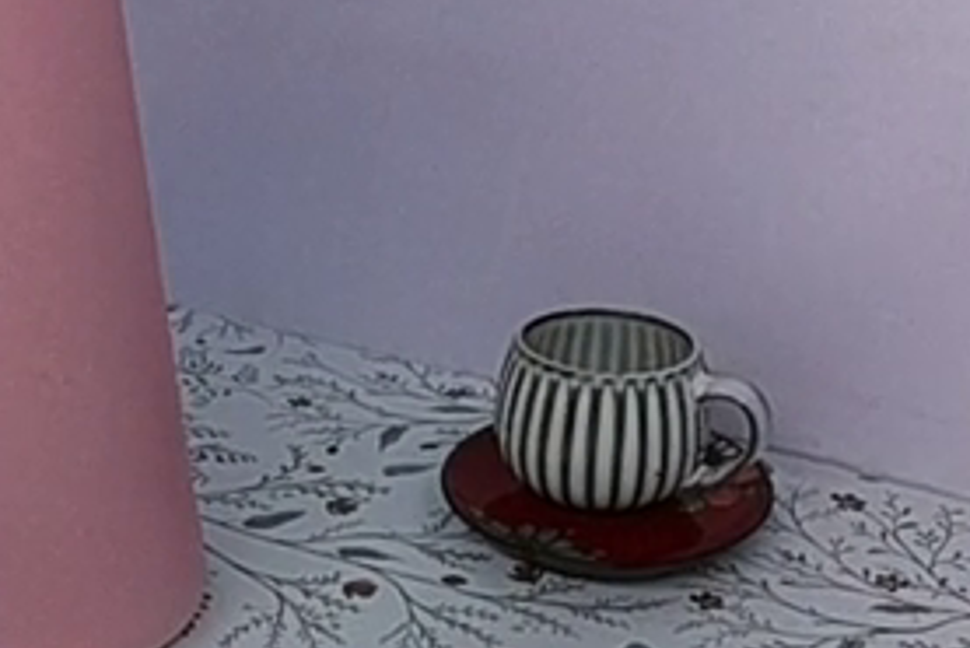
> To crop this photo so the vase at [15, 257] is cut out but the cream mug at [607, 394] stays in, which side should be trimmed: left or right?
Left
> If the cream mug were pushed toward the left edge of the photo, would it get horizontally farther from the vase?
No
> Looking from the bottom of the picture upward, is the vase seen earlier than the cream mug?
No
